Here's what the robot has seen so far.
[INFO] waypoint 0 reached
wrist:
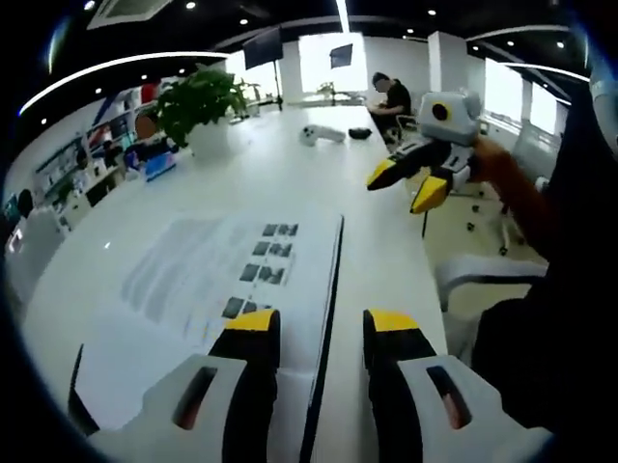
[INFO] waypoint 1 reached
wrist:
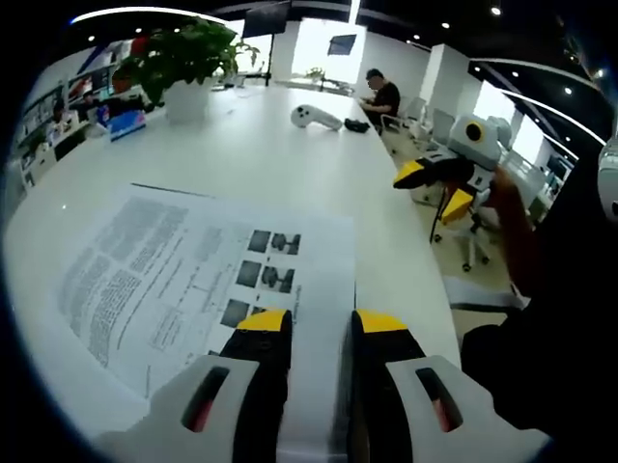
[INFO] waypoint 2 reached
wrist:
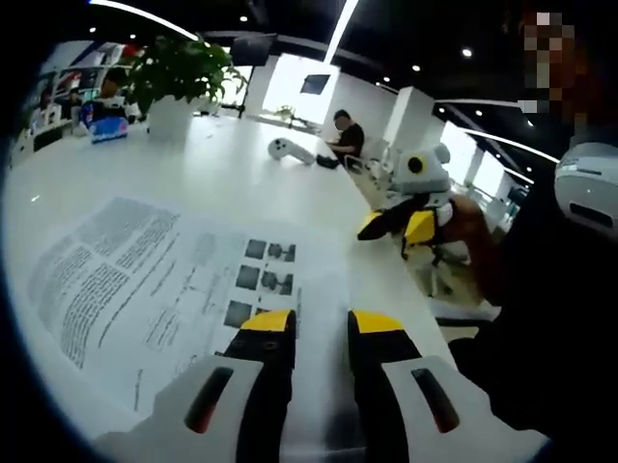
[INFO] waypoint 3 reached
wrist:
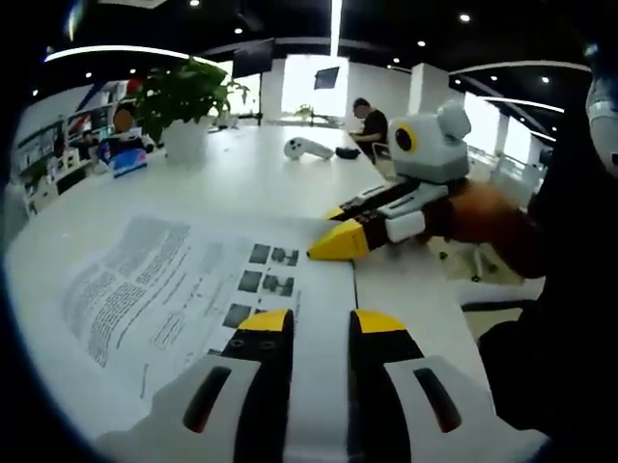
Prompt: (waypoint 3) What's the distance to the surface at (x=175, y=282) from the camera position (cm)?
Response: 12.7 cm.

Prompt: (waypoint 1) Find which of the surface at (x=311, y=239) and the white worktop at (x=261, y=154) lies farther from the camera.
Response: The white worktop at (x=261, y=154).

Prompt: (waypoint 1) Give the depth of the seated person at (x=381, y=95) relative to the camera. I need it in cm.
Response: 223.9 cm.

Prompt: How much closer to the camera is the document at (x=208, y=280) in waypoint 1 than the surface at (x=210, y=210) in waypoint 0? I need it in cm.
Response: 18.5 cm.

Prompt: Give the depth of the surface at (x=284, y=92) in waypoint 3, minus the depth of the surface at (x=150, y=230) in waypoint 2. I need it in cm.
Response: 396.7 cm.

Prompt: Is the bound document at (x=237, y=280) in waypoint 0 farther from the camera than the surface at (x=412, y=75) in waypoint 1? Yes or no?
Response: No.

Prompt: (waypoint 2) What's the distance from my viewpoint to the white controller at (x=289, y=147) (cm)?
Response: 51.1 cm.

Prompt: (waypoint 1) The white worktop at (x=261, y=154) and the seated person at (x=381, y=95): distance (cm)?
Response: 270.6 cm.

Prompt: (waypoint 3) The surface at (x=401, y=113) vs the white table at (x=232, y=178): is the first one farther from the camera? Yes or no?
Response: Yes.

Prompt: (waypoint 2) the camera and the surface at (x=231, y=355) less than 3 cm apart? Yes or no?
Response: No.

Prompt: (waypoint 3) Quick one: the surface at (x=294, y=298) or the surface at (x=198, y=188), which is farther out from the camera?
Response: The surface at (x=198, y=188).

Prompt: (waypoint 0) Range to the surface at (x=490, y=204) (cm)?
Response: 153.0 cm.

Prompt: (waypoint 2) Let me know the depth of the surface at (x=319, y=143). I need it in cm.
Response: 116.0 cm.

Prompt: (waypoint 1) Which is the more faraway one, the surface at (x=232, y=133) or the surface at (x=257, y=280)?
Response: The surface at (x=232, y=133).

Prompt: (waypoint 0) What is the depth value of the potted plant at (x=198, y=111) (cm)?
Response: 44.8 cm.

